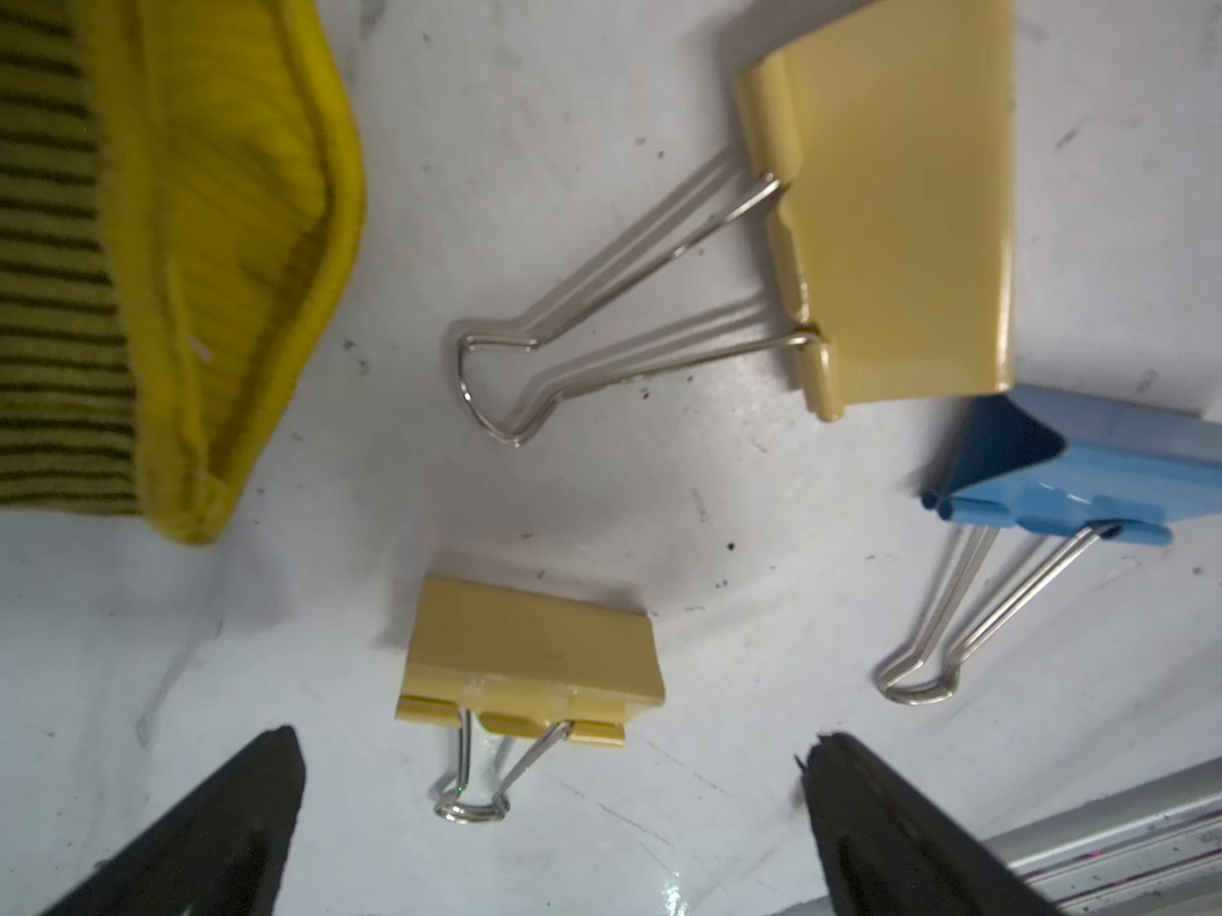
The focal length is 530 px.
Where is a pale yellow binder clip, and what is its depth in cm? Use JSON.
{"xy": [539, 664], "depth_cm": 10.2}
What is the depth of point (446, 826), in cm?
15.5
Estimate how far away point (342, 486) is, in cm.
10.0
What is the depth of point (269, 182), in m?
0.066
